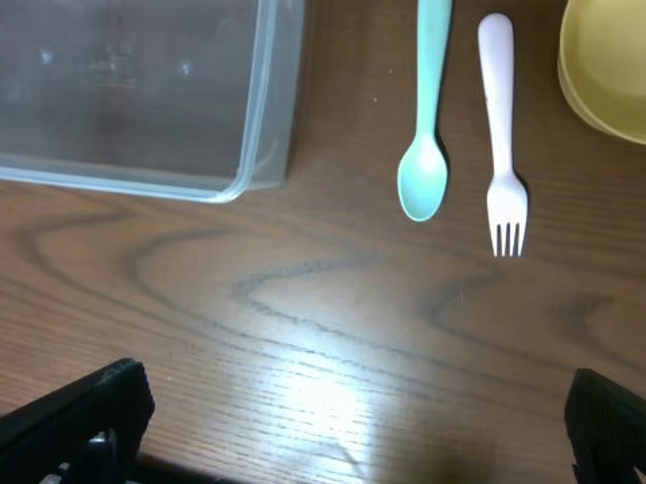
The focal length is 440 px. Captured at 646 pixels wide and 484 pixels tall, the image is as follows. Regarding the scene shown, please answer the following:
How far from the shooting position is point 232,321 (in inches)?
13.46

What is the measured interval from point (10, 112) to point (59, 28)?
80 mm

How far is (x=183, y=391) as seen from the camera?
0.36 m

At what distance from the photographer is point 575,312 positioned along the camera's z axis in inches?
11.21

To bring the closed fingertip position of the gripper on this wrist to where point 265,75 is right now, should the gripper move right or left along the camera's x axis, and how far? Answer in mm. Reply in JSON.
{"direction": "left", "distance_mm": 35}

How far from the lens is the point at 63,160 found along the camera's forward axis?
361 mm

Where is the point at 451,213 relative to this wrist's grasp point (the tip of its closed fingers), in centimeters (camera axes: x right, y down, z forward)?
(8.3, -5.4, 20.2)

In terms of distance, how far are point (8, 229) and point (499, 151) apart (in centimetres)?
39.5

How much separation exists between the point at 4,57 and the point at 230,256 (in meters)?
0.24

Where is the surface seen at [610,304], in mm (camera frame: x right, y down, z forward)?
(193, 42, 279)

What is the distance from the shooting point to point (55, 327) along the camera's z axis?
0.38m

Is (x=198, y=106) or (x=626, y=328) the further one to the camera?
(x=198, y=106)

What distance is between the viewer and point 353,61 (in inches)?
11.92

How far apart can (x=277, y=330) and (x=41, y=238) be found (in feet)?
0.70

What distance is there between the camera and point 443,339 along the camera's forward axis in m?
0.31

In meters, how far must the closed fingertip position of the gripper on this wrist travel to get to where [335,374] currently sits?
0.24

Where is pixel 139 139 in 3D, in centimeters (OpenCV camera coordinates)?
(-14.0, -7.9, 34.3)

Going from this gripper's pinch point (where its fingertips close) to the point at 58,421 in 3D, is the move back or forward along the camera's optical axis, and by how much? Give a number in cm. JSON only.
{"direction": "back", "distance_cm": 2.2}

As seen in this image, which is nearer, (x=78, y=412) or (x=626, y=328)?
(x=78, y=412)

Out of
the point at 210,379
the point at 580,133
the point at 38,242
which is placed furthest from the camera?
the point at 38,242

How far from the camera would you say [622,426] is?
0.07 metres

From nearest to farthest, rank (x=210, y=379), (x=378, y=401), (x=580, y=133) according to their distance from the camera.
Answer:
(x=580, y=133)
(x=378, y=401)
(x=210, y=379)

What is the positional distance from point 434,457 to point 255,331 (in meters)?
0.16

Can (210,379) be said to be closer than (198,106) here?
No

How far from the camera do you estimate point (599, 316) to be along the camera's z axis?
0.924 feet

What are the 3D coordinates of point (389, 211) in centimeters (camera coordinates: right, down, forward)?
(4.8, -2.1, 30.7)

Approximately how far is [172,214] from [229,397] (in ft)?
0.49
